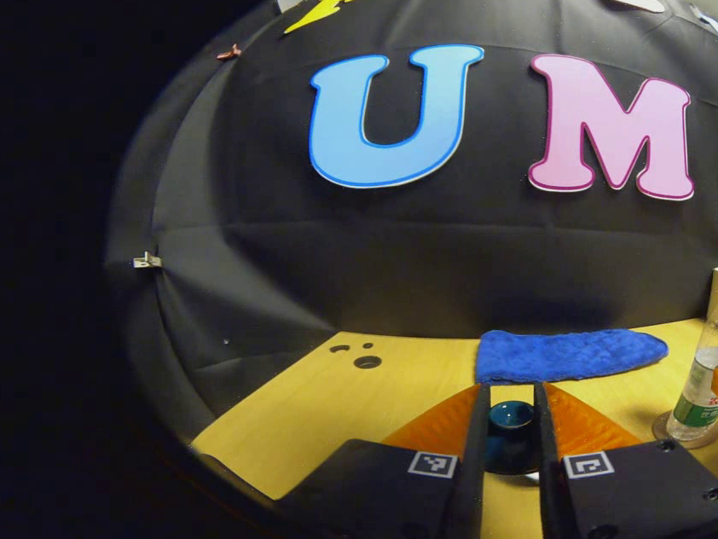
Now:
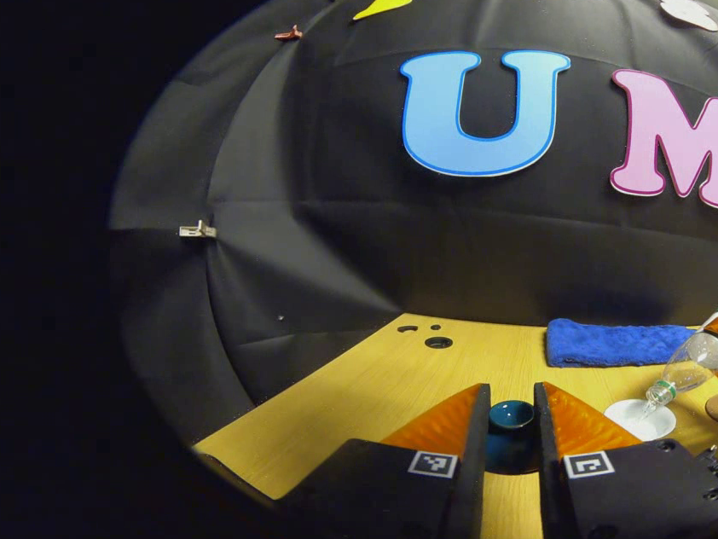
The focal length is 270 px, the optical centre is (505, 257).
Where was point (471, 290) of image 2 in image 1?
[396, 306]
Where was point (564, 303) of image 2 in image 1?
[498, 313]
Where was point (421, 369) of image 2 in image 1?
[349, 390]
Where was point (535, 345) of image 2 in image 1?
[466, 361]
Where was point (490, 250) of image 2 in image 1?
[407, 263]
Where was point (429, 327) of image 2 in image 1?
[361, 345]
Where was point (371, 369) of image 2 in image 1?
[301, 394]
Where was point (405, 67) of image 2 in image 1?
[315, 78]
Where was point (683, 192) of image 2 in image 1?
[617, 184]
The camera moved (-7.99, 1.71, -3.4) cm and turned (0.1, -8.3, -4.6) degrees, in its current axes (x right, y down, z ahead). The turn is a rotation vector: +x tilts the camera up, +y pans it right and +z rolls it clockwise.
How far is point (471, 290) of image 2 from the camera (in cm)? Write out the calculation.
In image 1: (396, 306)
Lens distortion: too large to triangulate
Depth ≈ 56.3 cm
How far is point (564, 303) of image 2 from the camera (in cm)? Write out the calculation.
In image 1: (498, 313)
Lens distortion: too large to triangulate
Depth ≈ 54.5 cm
